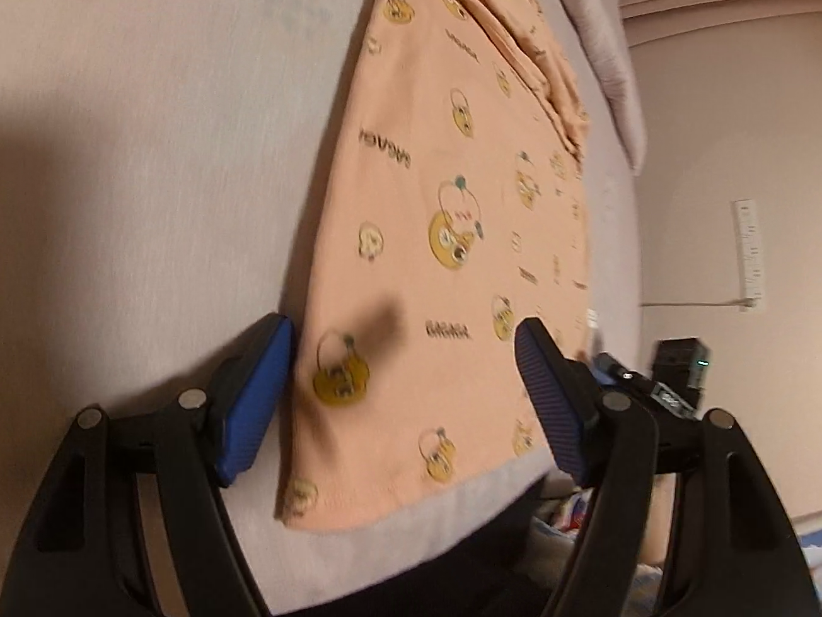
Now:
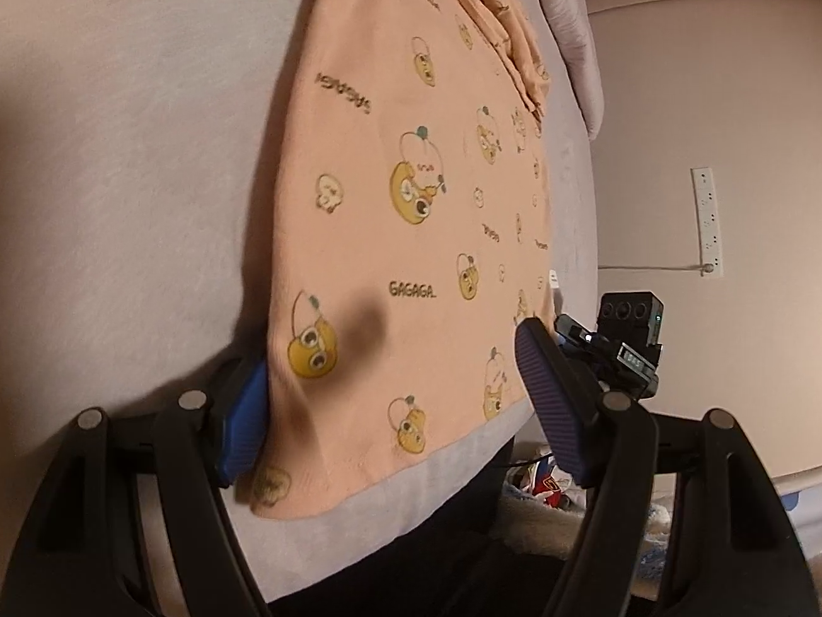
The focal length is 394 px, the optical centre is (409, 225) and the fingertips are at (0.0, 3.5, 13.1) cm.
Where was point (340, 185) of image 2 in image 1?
[380, 234]
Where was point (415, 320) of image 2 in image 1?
[449, 358]
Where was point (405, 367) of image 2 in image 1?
[437, 402]
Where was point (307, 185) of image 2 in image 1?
[349, 235]
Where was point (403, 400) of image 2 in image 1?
[434, 432]
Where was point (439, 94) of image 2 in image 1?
[477, 144]
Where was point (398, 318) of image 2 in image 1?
[433, 356]
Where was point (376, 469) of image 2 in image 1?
[405, 493]
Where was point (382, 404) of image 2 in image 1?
[413, 434]
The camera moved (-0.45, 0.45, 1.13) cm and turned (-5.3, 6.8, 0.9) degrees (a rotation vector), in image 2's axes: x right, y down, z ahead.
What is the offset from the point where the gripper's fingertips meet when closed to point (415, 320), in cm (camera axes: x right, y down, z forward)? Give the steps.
Match in image 1: (449, 358)
Lens distortion: too large to triangulate
Depth ≈ 16.0 cm
Right of the camera = (x - centre x) · depth / focal length = (415 - 409) · 16.0 / 394 = 0.2 cm
Down from the camera = (y - centre y) · depth / focal length = (320 - 225) · 16.0 / 394 = 3.9 cm
Offset = (right, down, depth) - fingertips = (0.2, 3.9, 16.0) - (0.0, 3.5, 13.1) = (0.2, 0.4, 2.9) cm
Between the fingers? no
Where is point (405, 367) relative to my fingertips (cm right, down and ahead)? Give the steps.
Match in image 1: (437, 402)
Lens distortion: too large to triangulate
Depth ≈ 14.9 cm
Right of the camera ≈ -0.1 cm
Down from the camera ≈ 5.6 cm
Offset = (right, down, depth) - fingertips = (-0.1, 5.6, 14.9) - (0.0, 3.5, 13.1) = (-0.1, 2.1, 1.8) cm
Between the fingers? no
